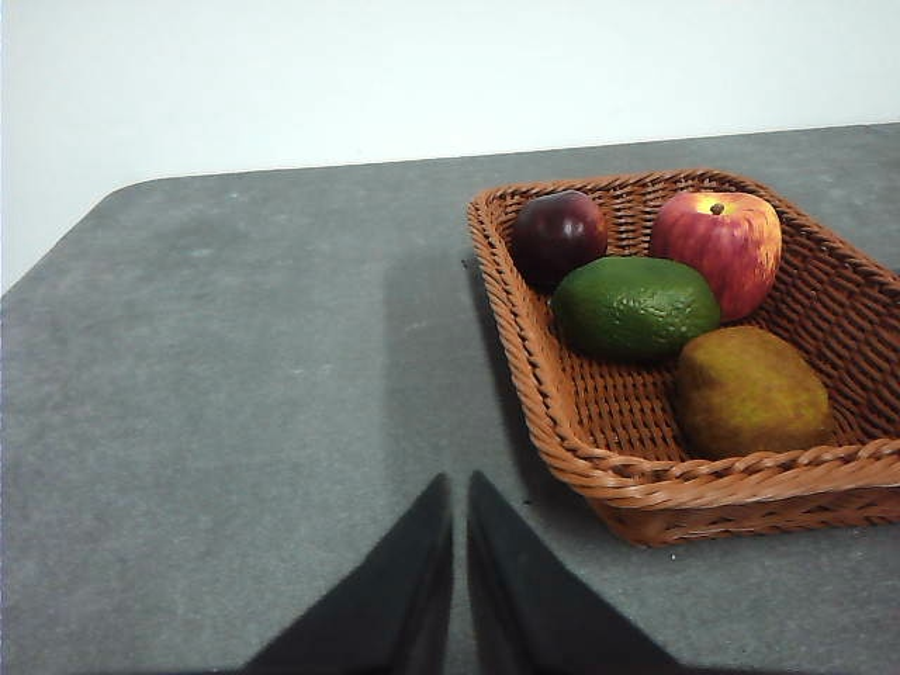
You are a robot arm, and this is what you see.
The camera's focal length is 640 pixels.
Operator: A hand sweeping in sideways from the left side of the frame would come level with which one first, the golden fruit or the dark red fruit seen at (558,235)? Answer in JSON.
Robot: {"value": "the dark red fruit"}
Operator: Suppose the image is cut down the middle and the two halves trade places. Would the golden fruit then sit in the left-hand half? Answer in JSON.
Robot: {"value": "yes"}
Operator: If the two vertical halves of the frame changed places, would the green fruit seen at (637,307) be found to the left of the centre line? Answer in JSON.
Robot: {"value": "yes"}
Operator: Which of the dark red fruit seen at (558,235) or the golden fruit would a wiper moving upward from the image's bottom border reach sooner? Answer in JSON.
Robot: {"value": "the golden fruit"}
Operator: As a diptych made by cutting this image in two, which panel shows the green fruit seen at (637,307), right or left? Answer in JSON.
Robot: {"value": "right"}
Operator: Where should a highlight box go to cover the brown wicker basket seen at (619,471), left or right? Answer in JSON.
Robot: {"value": "right"}
